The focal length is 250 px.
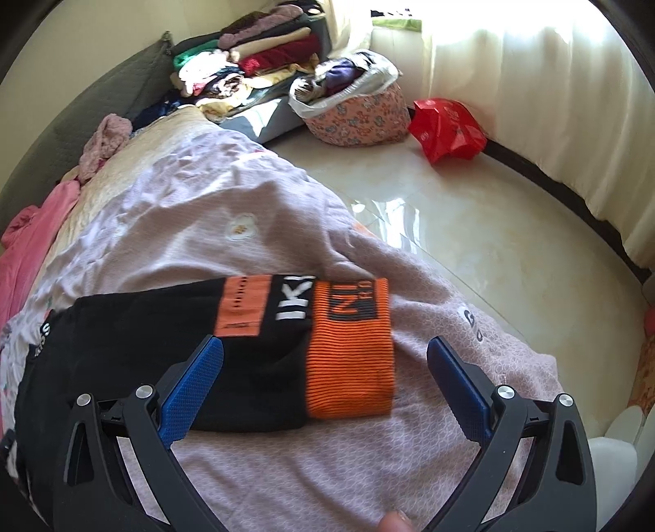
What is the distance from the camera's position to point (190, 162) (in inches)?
14.53

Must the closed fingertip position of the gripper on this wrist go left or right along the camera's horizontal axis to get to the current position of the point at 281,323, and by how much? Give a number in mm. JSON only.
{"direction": "left", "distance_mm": 28}

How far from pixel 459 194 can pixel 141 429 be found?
1088 mm

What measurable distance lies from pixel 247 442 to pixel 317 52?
5.571 feet

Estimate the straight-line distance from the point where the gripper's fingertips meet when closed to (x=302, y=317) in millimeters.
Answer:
27

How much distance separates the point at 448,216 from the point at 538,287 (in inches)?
16.64

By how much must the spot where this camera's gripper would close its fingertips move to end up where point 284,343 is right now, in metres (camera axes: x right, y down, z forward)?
(-0.026, 0.009, 0.018)

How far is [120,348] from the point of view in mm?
176

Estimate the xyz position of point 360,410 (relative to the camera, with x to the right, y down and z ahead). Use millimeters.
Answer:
(19, 78, 122)

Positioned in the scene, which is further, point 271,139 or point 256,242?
point 271,139

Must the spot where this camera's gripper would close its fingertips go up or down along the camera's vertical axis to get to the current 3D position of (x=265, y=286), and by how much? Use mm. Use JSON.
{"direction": "up", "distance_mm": 24}

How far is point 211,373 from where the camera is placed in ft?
0.321

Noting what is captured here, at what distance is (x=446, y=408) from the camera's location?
0.113m

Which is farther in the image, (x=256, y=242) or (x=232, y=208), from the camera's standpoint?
(x=232, y=208)

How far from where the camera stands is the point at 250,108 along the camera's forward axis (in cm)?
115.3

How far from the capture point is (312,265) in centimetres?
17.6

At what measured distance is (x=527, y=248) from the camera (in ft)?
2.267

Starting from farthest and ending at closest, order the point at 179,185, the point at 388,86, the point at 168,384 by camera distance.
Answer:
the point at 388,86 > the point at 179,185 > the point at 168,384

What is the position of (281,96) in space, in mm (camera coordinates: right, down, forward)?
(-254, -995, 1191)

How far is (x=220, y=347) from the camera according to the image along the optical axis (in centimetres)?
11.1

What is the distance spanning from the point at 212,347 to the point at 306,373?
0.054 metres

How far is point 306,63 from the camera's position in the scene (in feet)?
3.660

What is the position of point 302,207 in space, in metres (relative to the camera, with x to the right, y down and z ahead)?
(-0.017, -0.047, 0.186)

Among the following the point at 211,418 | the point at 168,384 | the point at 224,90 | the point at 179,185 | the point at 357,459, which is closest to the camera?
the point at 168,384

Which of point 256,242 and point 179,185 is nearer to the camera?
point 256,242

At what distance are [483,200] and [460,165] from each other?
0.259 meters

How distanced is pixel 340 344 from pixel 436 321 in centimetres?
5.7
